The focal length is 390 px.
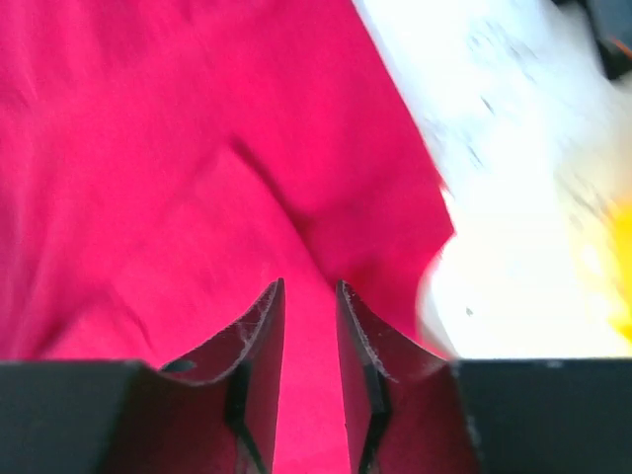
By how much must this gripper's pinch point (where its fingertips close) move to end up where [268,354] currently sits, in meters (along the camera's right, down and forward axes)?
(-0.010, 0.008, -0.054)

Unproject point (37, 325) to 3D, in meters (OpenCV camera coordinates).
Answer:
(-0.169, 0.053, 0.233)

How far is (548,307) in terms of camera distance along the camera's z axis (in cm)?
18.7

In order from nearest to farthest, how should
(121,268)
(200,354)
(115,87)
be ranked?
(200,354)
(115,87)
(121,268)

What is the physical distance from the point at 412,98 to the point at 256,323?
12.4 cm

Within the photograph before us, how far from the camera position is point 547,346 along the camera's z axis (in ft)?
0.63

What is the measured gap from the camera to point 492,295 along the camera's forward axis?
189mm

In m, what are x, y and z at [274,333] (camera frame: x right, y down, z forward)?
(-0.011, 0.026, 0.106)

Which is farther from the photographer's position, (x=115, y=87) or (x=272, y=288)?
(x=115, y=87)

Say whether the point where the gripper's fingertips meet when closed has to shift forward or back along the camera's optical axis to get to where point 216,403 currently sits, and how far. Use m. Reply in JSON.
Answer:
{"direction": "back", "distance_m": 0.100}

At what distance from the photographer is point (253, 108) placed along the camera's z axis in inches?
7.04

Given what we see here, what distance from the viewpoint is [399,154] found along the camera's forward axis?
0.17 m

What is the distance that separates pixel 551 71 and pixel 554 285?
0.318 ft

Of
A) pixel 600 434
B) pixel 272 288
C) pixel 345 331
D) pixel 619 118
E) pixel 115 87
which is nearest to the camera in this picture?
pixel 600 434

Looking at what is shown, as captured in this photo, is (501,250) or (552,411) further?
(501,250)

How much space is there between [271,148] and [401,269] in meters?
0.09

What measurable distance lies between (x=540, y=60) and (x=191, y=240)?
0.592ft

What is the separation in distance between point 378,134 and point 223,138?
0.240ft

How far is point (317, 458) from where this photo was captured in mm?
226

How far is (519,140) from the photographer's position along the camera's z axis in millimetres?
169

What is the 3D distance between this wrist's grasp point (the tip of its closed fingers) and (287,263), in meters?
0.05

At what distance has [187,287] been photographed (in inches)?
8.23

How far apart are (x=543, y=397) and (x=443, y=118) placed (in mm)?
159

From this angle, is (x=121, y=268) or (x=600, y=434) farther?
(x=121, y=268)

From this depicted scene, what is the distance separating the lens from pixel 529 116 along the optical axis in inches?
6.53

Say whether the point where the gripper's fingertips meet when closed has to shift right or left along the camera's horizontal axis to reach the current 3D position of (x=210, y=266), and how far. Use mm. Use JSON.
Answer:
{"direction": "left", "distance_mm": 52}

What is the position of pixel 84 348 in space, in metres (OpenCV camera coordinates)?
(-0.139, 0.067, 0.232)
